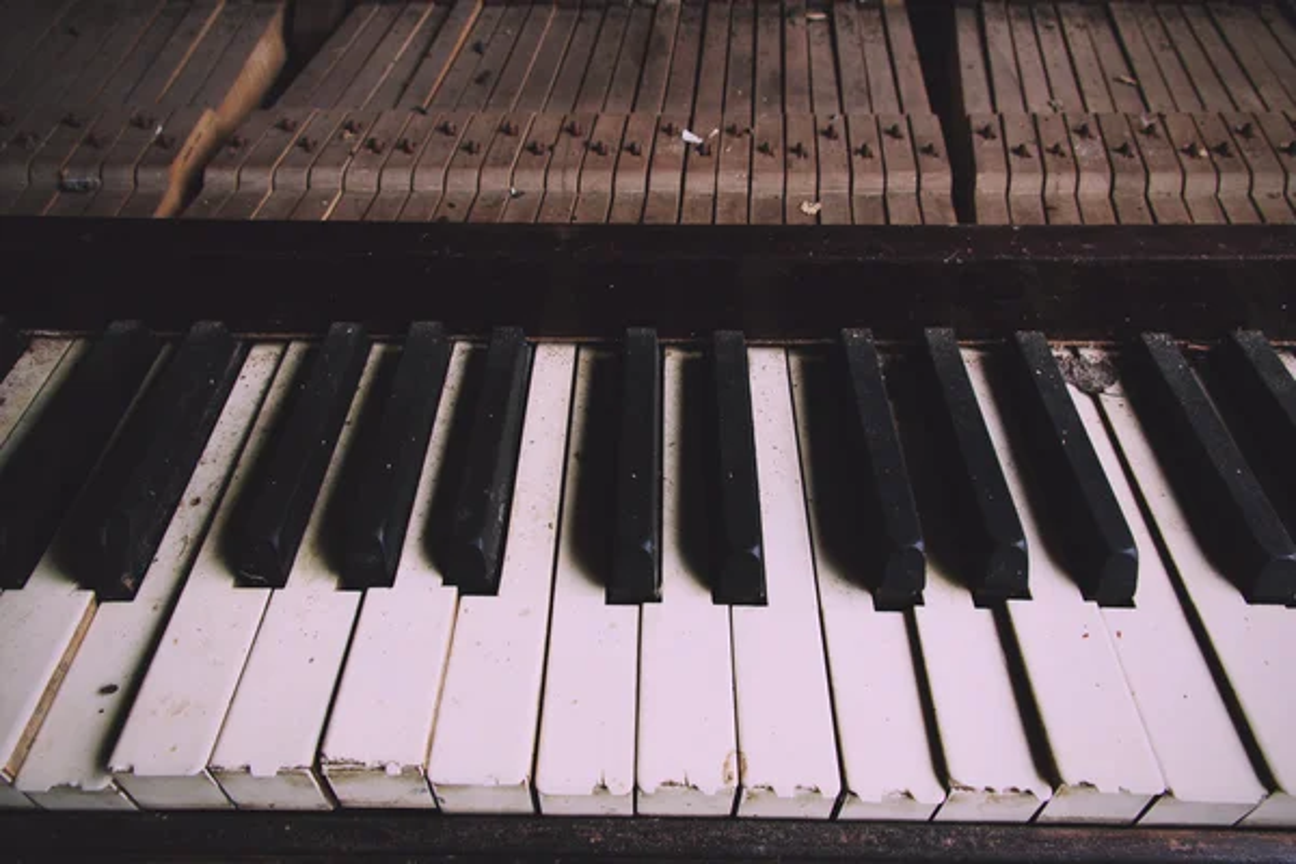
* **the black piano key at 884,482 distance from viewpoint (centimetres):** 36.9
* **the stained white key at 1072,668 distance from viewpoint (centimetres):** 33.9
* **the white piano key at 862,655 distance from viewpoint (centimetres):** 34.2
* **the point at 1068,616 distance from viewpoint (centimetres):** 35.1
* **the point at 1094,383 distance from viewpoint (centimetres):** 42.0
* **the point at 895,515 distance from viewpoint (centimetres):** 35.8
